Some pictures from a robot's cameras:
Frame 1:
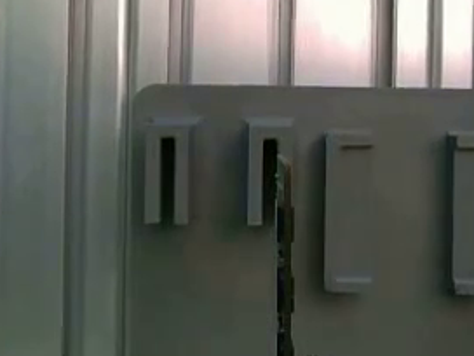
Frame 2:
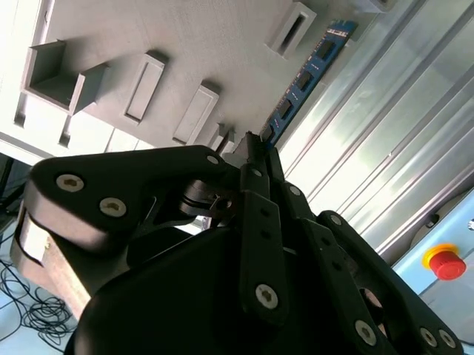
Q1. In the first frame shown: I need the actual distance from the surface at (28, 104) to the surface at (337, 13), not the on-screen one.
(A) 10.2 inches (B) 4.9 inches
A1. B

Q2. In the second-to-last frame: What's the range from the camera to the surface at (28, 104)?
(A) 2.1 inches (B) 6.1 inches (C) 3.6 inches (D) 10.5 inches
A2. D

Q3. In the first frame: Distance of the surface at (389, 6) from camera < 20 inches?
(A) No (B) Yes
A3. B

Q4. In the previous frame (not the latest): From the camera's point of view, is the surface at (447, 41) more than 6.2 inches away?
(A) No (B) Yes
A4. B

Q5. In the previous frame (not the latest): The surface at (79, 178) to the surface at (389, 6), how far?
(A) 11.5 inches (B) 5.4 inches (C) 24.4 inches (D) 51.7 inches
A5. B

